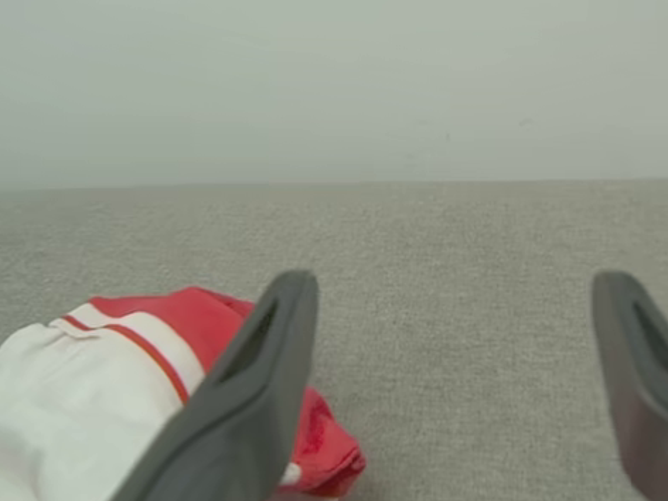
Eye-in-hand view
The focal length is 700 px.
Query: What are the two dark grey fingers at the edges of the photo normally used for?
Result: They are used to grip and pick up objects.
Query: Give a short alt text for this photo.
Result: Gripper above crumpled fabric on grey surface
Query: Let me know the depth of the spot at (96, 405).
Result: 0.235 m
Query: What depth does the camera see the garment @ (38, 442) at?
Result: 0.222 m
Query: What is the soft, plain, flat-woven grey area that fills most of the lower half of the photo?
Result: A grey fabric-covered surface
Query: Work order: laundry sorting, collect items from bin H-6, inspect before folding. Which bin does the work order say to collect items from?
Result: H-6
